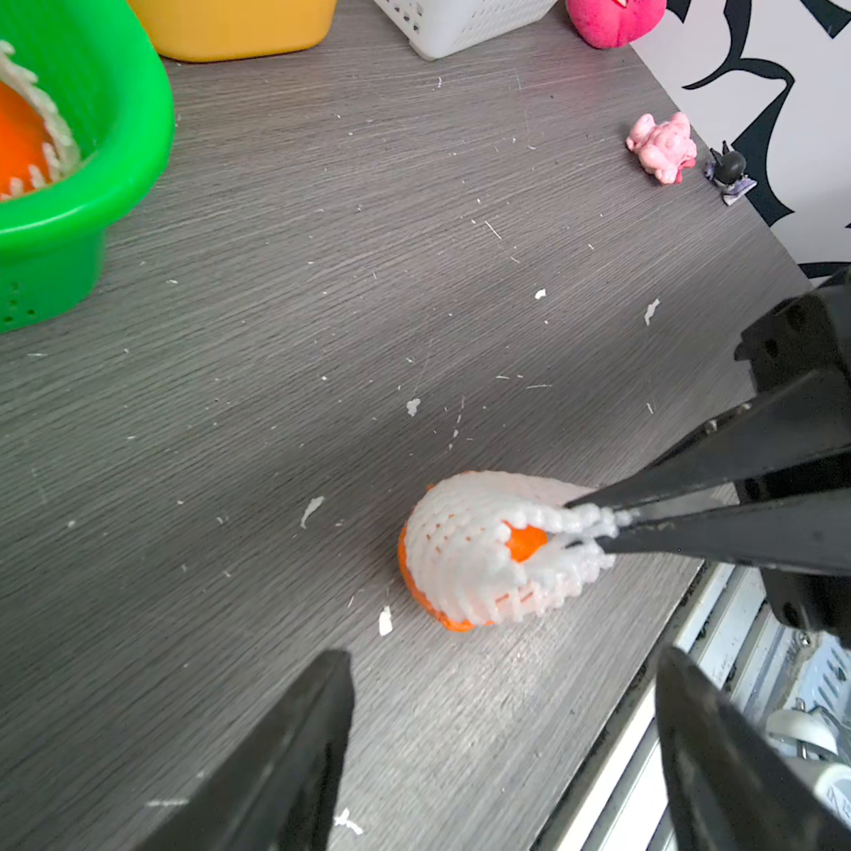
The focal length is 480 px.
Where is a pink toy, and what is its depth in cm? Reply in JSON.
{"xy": [661, 143], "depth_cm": 46.3}
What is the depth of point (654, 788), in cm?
25.0
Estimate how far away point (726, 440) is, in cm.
13.0
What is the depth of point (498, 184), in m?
0.38
